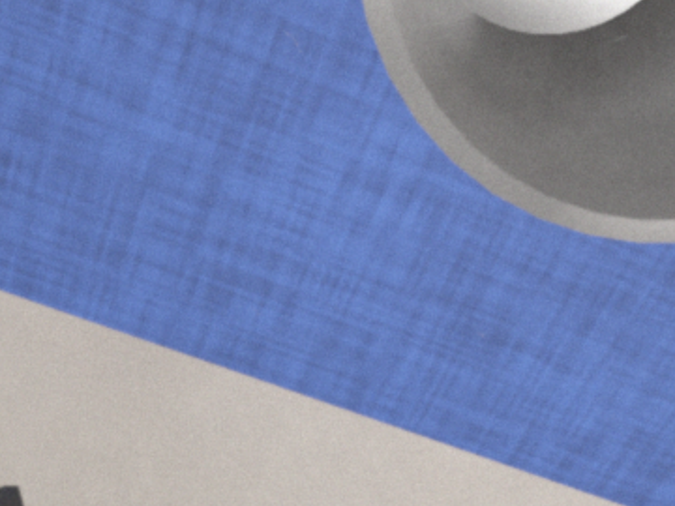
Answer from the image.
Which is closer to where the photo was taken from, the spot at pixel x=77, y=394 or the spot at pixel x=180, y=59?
spot at pixel x=180, y=59
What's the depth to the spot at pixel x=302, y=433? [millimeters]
1155
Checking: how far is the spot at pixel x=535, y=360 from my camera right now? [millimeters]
235
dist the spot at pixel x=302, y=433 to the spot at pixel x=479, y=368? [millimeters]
946
